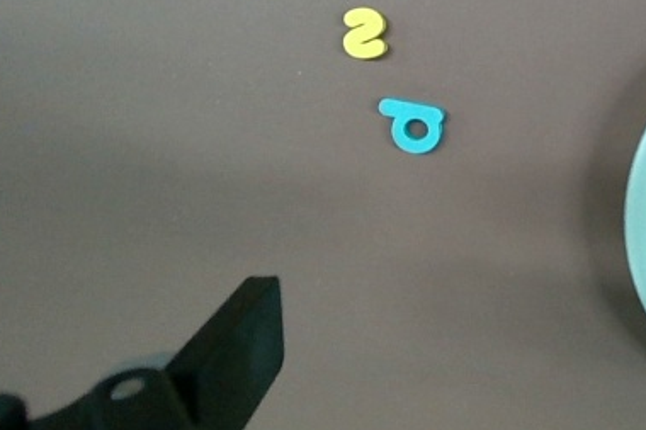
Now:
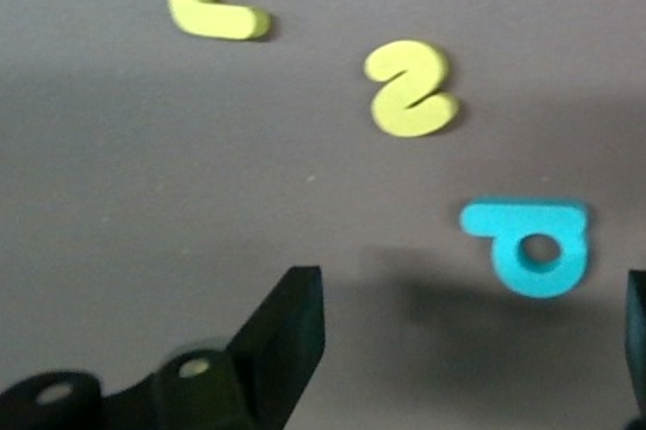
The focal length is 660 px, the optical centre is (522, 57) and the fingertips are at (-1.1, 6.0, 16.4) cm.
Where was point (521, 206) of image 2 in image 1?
[411, 104]
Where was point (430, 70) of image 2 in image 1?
[378, 25]
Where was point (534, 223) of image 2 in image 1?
[416, 114]
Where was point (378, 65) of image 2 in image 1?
[350, 18]
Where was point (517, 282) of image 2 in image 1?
[402, 143]
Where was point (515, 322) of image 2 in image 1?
[397, 164]
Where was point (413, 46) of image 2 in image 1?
[371, 12]
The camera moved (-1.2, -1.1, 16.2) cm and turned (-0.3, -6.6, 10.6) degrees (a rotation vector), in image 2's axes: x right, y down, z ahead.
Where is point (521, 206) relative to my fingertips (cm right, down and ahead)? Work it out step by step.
Match in image 1: (411, 104)
Lens distortion: small
Without the rotation = (411, 104) rotated by (0.3, 6.6, -10.6) degrees = (498, 112)
Parallax in y = 112 - 206 = -94 px
Pixels from centre = 112 - 57 = 55 px
Depth = (focal length * move down - pixels from centre * move ahead) / parallax = (660 * (-1.1) - 55 * 16.2) / (-94) = (-726 - 891) / (-94) = -1617 / (-94) = 17.2 cm
Right of the camera = (x - centre x) * depth / focal length = (521 - 522) * 17.2 / 660 = 0.0 cm
Down from the camera = (y - centre y) * depth / focal length = (206 - 57) * 17.2 / 660 = 3.9 cm
Offset = (right, down, depth) - fingertips = (0.0, 3.9, 17.2) - (-1.1, 6.0, 16.4) = (1.1, -2.1, 0.8) cm
Between the fingers? no
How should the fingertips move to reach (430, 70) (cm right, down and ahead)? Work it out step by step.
Match in image 1: (378, 25)
Lens distortion: small
Without the rotation = (378, 25) rotated by (0.3, 6.6, -10.6) degrees = (452, 42)
Parallax in y = 42 - 70 = -28 px
Pixels from centre = 42 - 57 = -15 px
Depth = (focal length * move down - pixels from centre * move ahead) / parallax = (660 * (-1.1) - (-15) * 16.2) / (-28) = (-726 - (-243)) / (-28) = -483 / (-28) = 17.2 cm
Right of the camera = (x - centre x) * depth / focal length = (430 - 522) * 17.2 / 660 = -2.4 cm
Down from the camera = (y - centre y) * depth / focal length = (70 - 57) * 17.2 / 660 = 0.3 cm
Offset = (right, down, depth) - fingertips = (-2.4, 0.3, 17.2) - (-1.1, 6.0, 16.4) = (-1.3, -5.7, 0.8) cm
Between the fingers? no
